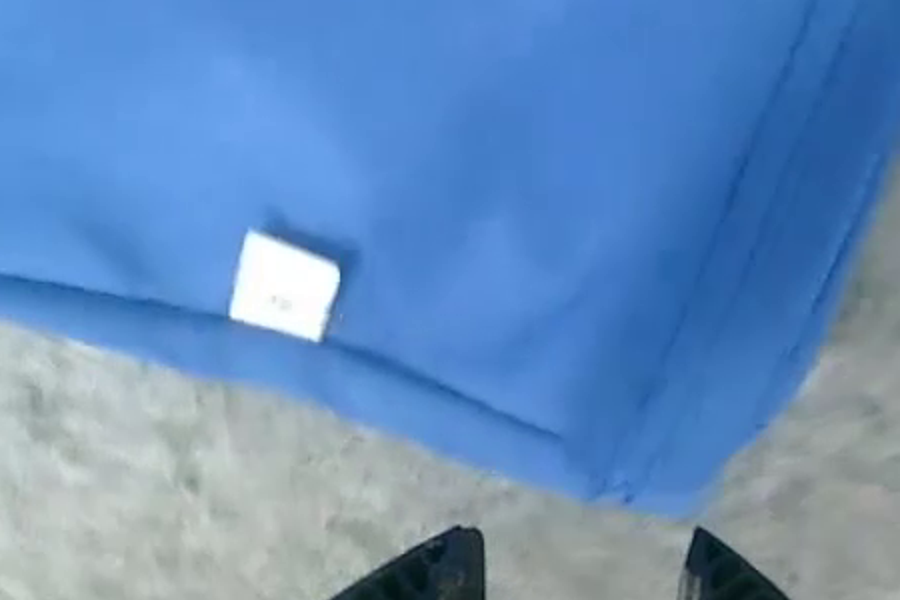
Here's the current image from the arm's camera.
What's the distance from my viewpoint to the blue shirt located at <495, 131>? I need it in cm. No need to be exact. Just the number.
14
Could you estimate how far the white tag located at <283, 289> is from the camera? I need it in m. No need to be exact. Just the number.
0.16
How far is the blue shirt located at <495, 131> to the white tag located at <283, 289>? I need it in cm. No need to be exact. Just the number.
5
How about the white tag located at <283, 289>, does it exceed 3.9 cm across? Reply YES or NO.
NO.
